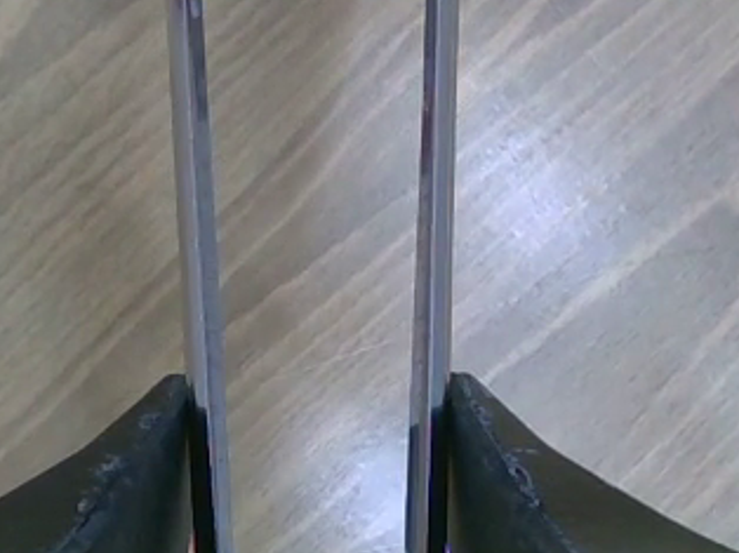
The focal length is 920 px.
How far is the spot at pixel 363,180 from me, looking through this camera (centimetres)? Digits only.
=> 21.7
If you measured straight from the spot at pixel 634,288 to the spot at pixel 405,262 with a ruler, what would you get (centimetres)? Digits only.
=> 5.7
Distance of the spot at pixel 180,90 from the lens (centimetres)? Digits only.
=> 20.9
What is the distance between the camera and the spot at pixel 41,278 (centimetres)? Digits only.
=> 21.0
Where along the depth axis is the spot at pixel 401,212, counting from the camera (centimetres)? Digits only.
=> 21.9
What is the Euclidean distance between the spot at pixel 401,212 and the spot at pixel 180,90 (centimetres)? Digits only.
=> 5.8
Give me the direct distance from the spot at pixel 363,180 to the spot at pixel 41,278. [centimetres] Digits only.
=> 7.8
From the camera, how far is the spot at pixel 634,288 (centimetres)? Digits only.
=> 22.8
